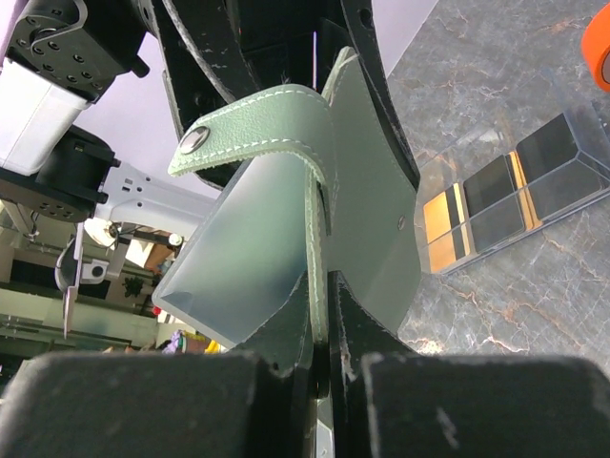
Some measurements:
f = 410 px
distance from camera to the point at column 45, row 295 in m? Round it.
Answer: ~4.65 meters.
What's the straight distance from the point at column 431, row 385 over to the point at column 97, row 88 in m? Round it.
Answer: ~0.32 meters.
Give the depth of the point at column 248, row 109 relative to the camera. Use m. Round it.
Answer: ~0.11 meters.
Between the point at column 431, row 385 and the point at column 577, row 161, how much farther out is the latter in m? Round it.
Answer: ~0.24 meters.
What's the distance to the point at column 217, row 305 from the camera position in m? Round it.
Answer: ~0.13 meters.
